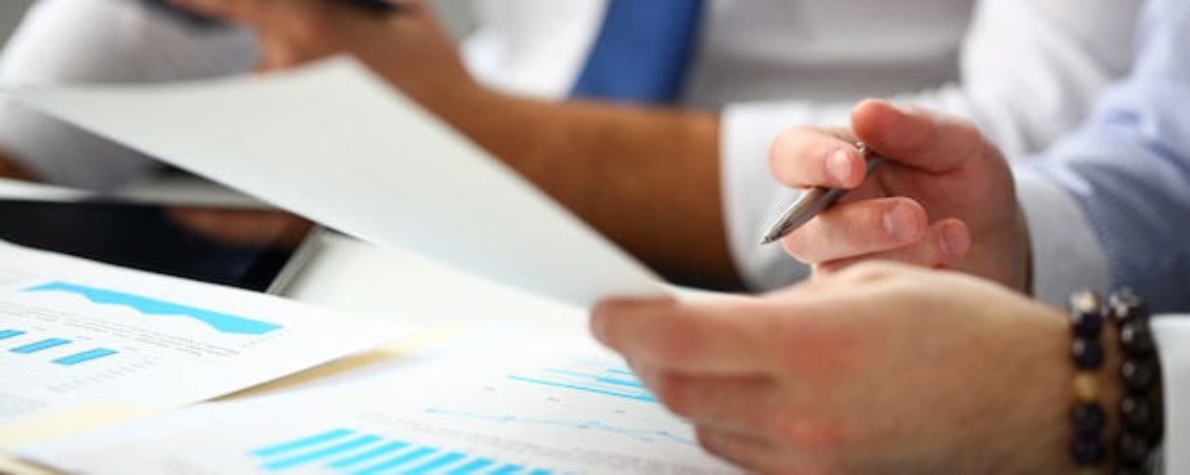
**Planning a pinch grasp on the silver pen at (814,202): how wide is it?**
1.0 cm.

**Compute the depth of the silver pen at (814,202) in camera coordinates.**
75.7 cm.

